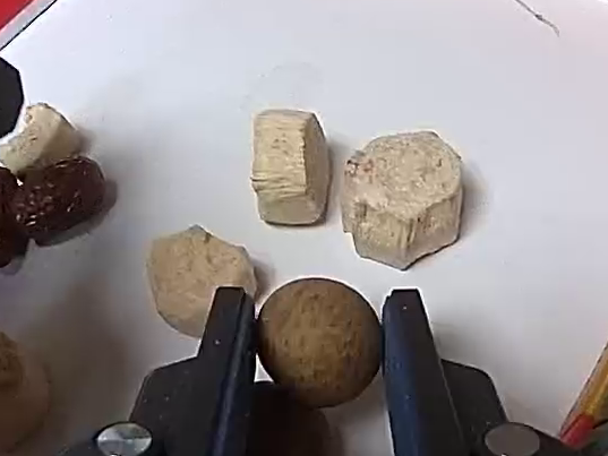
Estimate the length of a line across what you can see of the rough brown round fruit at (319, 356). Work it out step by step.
True size: about 2.2 cm
Edge pixels: (319, 278), (319, 406)
Apparent size = 406 - 278 = 128 px
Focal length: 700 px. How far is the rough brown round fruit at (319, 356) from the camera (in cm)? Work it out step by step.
Distance from the camera = focal length * true size / apparent size = 700 * 2.2 / 128 = 12.0 cm
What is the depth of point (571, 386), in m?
0.12
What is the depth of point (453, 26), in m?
0.21
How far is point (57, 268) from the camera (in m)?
0.18
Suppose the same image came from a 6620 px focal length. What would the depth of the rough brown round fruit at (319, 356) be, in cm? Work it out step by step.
Distance from the camera = focal length * true size / apparent size = 6620 * 2.2 / 128 = 113.8 cm
